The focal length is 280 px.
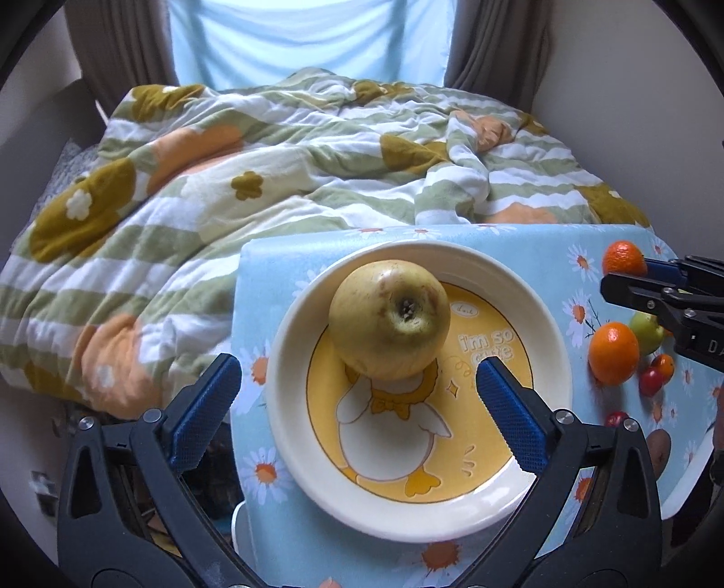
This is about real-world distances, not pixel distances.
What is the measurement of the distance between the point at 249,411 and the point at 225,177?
0.482 metres

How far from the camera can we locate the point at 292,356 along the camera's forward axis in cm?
16.1

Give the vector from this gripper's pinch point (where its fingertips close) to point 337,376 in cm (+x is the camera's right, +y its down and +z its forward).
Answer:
(-1.4, 3.0, 4.1)

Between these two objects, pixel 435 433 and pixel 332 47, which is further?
pixel 332 47

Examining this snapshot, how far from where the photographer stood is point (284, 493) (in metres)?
0.132

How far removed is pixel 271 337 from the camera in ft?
0.629

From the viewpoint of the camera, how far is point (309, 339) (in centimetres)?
17.6

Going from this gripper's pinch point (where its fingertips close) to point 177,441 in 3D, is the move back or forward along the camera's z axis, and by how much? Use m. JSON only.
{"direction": "back", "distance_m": 0.075}

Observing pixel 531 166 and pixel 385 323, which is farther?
pixel 531 166

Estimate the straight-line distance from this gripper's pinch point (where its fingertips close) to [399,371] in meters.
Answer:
0.029

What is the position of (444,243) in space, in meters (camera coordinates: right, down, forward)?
(0.062, -0.025, 0.199)

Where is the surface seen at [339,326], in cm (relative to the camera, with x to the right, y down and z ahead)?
(-1.1, 2.6, 14.7)

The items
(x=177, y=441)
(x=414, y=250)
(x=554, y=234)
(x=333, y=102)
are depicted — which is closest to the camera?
(x=177, y=441)

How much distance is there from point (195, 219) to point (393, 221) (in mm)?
371

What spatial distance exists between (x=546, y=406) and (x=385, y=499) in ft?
0.379

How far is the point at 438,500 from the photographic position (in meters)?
0.126

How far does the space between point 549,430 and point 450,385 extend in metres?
0.116

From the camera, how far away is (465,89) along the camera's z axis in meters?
1.054

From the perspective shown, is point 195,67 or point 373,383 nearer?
point 373,383

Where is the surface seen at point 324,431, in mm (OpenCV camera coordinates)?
(-22, 95, 151)

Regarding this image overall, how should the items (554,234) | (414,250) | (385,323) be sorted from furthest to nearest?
(554,234), (414,250), (385,323)

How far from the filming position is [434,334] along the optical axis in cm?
13.8

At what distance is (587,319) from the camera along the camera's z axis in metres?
0.207

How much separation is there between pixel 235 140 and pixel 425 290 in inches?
25.93

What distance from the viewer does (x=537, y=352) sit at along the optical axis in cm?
17.1

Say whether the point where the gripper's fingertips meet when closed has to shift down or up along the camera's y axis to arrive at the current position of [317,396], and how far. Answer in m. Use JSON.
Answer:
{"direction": "down", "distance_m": 0.040}

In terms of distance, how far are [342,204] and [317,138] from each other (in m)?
0.237
